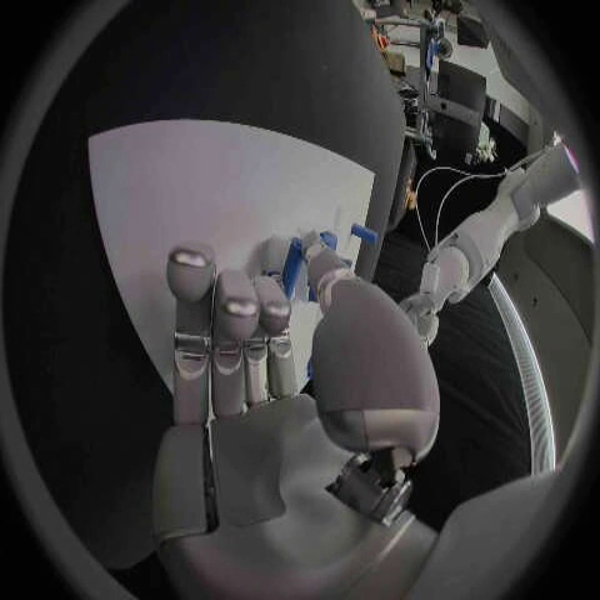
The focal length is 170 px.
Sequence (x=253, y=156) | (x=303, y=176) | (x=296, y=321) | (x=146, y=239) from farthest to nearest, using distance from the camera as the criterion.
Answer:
(x=296, y=321) → (x=303, y=176) → (x=253, y=156) → (x=146, y=239)

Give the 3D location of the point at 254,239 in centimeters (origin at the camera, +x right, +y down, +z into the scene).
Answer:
(-3.1, -3.7, 12.5)

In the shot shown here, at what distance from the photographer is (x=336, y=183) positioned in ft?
0.604

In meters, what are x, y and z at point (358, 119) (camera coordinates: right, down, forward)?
(0.089, -0.203, 0.175)

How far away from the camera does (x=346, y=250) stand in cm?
28.8

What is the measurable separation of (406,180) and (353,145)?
1.374 metres

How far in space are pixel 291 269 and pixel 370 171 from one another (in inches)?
9.96

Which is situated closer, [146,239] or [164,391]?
[146,239]

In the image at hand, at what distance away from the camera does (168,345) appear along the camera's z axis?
0.311 feet

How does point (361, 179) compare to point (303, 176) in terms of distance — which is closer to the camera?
point (303, 176)

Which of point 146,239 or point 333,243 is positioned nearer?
point 146,239

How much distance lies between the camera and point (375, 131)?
0.231 meters

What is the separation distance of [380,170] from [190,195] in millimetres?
404

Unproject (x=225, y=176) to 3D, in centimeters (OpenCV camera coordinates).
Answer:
(-4.3, -6.1, 8.9)

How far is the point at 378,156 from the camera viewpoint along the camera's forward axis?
27.8cm

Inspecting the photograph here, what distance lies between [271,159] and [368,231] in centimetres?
18.4

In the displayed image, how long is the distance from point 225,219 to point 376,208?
0.421 metres

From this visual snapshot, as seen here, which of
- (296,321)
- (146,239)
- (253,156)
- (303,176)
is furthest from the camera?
(296,321)

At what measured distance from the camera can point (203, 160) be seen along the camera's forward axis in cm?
7.4

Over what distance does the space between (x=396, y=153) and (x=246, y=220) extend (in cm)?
55.6

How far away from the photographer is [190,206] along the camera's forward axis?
79 millimetres

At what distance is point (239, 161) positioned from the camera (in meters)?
0.091

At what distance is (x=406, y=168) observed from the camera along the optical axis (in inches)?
39.38
